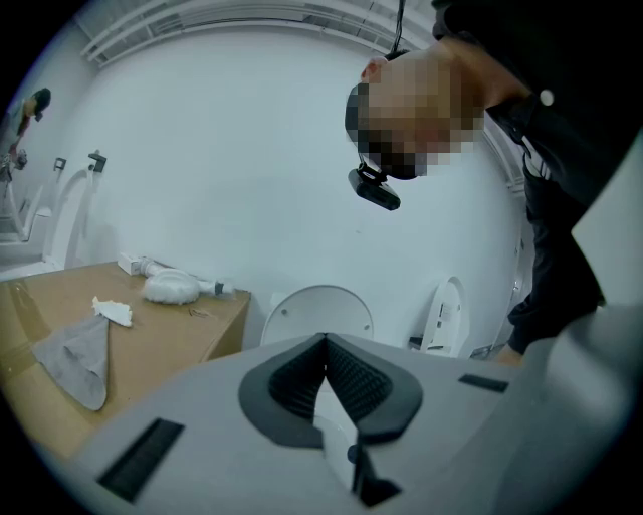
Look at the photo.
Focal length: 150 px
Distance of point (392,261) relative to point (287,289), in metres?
It's about 0.515 metres.

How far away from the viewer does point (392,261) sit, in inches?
28.2 inches from the camera.

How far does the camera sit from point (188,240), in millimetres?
Approximately 515 millimetres.

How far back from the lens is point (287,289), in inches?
Close to 24.5 inches.

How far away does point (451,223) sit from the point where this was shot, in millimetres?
Its depth is about 802 millimetres.

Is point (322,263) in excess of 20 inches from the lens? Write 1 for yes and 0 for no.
1

